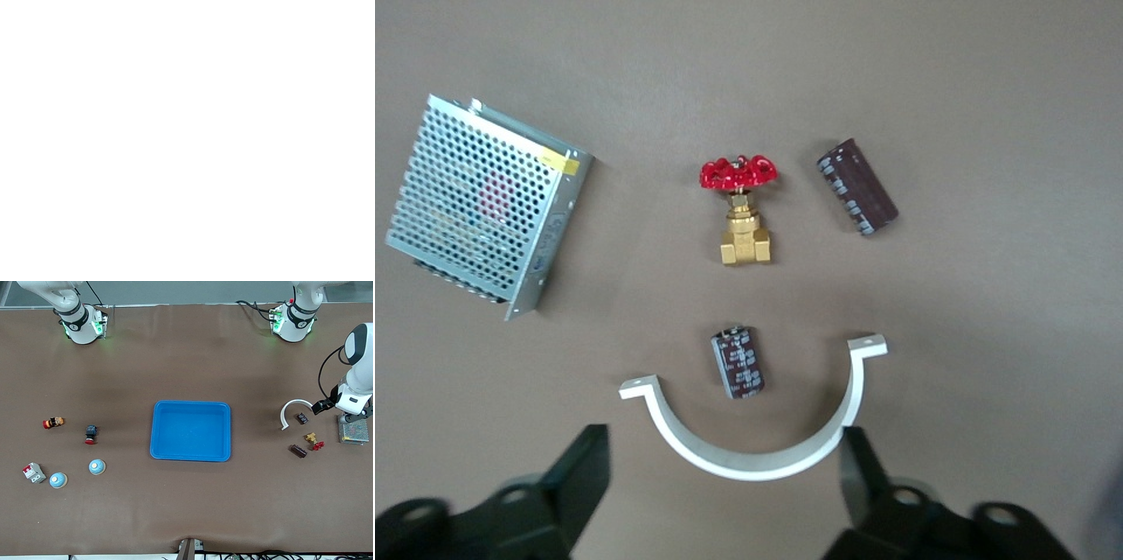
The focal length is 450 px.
- Up or down from the gripper's aim in the wrist cam: how far to the red handle near (x=740, y=176) (mm)?
- On the wrist cam picture, the red handle near (x=740, y=176) is away from where the fingers aim, vertically, by 120 mm up.
- how far r the fingers from the white bracket near (x=749, y=466)
(Unit: mm)
- The white bracket near (x=749, y=466) is located 202 mm from the end effector's fingertips.
- How far does the hand have to reach forward to get level with the red handle near (x=740, y=176) (mm)?
- For the fingertips to be even with the red handle near (x=740, y=176), the arm must advance 132 mm.
- What's the sideways correction so the jaws line up with the red handle near (x=740, y=176) (mm)?
- The left/right gap between the gripper fingers and the red handle near (x=740, y=176) measures 2 mm to the right.
